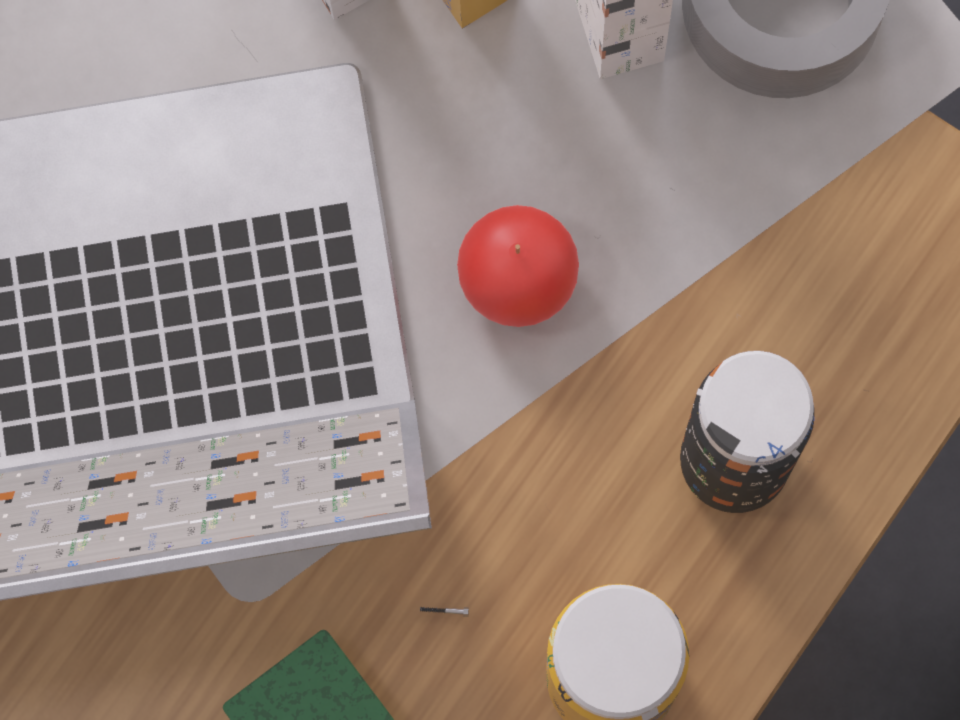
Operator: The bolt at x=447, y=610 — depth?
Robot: 142 cm.
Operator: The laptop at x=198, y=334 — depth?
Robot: 145 cm.
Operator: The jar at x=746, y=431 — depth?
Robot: 129 cm.
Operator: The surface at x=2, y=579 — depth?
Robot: 126 cm.
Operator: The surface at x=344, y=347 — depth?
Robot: 144 cm.
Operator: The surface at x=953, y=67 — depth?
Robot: 148 cm.
